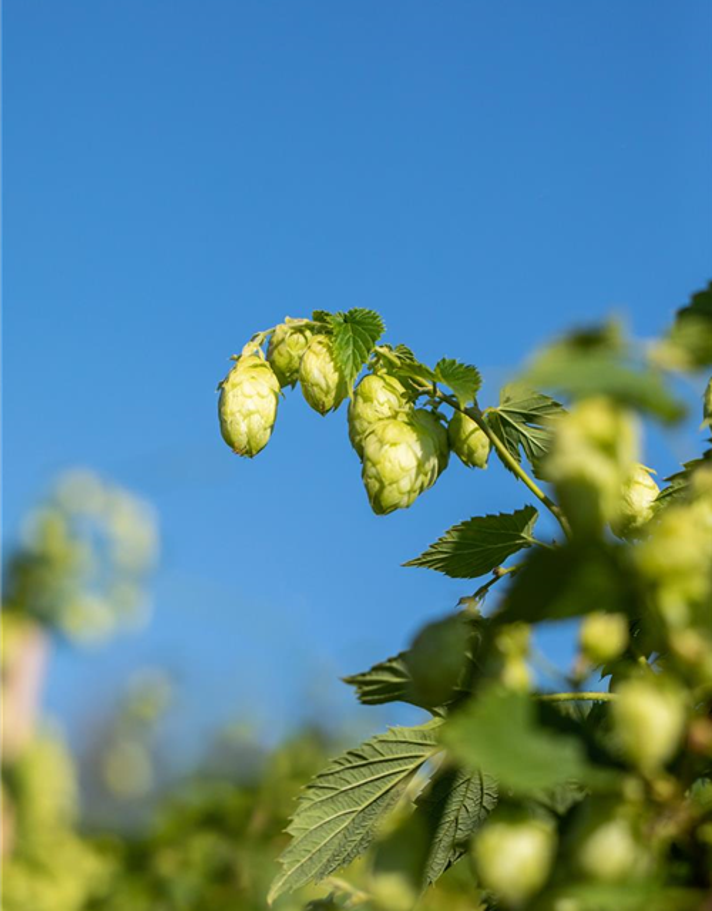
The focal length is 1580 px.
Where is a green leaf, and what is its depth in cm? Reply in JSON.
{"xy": [351, 803], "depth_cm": 47.6}
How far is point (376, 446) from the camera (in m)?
0.513
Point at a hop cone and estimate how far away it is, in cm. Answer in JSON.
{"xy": [403, 460], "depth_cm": 50.8}
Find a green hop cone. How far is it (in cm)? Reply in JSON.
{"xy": [248, 404], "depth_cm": 56.6}
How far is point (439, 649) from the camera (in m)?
0.370
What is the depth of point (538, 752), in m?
0.325
